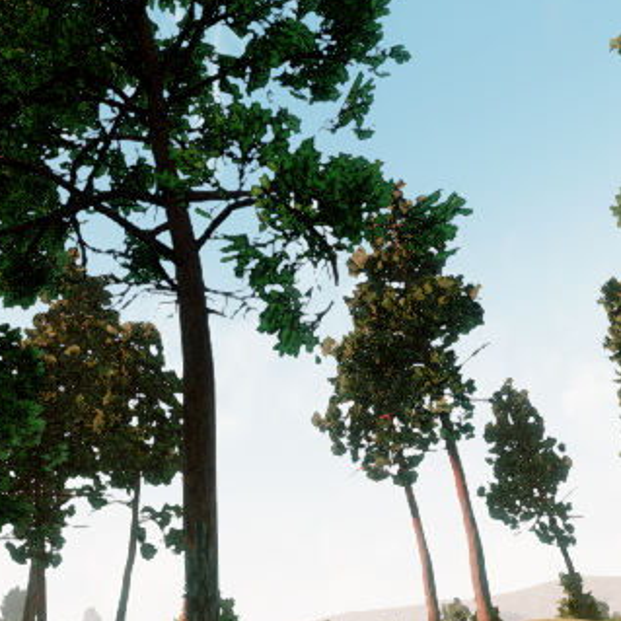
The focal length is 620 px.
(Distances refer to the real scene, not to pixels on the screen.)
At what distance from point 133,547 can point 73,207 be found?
111 feet

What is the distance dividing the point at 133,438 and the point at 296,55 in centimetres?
3120

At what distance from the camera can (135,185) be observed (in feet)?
39.6

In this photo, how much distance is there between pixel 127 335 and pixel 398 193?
21.1 meters

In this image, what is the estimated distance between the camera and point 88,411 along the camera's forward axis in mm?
39454

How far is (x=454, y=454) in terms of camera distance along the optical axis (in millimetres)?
35207

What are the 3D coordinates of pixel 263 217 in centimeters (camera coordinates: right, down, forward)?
(-54, -105, 737)

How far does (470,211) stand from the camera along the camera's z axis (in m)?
7.37

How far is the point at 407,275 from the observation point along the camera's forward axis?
141ft

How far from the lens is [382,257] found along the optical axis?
40850 mm

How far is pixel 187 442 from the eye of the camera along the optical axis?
880 cm

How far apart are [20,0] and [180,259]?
4668mm

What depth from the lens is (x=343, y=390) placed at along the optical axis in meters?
40.4

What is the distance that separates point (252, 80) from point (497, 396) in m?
51.7

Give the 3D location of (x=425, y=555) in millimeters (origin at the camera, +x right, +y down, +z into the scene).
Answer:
(8360, 17984, 43908)

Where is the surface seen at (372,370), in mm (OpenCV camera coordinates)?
(3965, 3997, 39408)

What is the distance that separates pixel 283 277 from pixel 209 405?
2624 mm

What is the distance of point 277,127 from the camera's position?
950 centimetres
